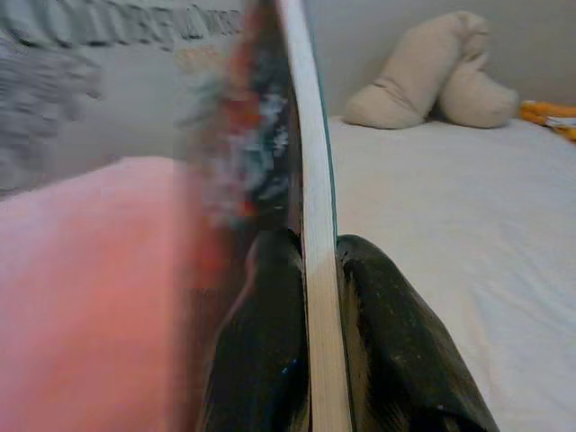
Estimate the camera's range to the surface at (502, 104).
Roughly 38 inches from the viewpoint.
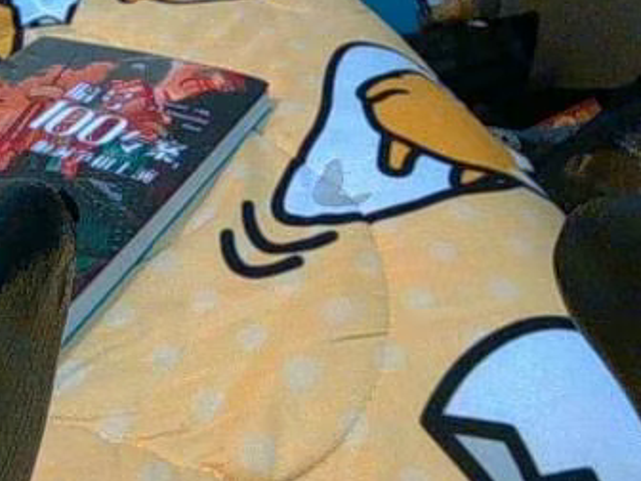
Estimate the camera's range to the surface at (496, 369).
Roughly 10 inches from the viewpoint.
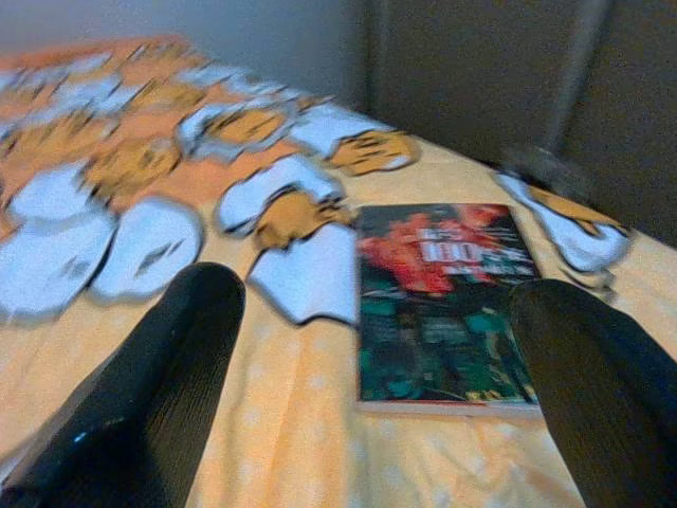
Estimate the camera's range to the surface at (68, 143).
Roughly 22 inches from the viewpoint.
